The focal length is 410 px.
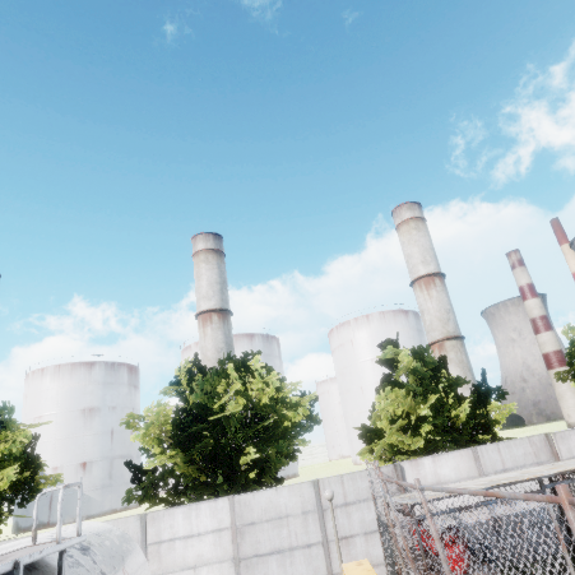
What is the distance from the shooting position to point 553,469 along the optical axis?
931cm

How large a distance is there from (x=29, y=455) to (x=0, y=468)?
5.30 ft

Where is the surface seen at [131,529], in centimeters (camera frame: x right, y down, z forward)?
(-503, 796, 1384)

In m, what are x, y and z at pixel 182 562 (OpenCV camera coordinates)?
(-3.29, 8.86, 13.40)

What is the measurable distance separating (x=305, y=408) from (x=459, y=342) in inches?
1900

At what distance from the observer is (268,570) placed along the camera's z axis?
43.1 feet

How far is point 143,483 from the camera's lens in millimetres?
17117

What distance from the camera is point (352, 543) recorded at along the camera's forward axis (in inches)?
522

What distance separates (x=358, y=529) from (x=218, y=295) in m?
55.2

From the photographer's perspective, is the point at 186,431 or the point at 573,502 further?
the point at 186,431

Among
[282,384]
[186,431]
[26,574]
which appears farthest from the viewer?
[282,384]

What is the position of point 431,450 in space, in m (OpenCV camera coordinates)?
(5.87, 6.59, 16.00)

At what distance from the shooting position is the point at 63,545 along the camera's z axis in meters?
6.14

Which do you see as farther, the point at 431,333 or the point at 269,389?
the point at 431,333

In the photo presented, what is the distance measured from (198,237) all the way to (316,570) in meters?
62.0

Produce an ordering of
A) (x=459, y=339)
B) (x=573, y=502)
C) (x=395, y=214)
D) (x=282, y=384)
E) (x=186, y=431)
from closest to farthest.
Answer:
(x=573, y=502) → (x=186, y=431) → (x=282, y=384) → (x=459, y=339) → (x=395, y=214)

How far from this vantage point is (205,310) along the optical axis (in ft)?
213

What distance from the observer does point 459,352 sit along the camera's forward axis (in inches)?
2363

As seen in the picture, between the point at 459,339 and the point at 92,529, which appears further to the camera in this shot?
the point at 459,339

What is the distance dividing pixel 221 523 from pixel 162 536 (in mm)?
1910

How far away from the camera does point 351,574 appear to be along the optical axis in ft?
28.3

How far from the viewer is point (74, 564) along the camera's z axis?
23.4 ft

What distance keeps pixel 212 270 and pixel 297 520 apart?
56.7 meters
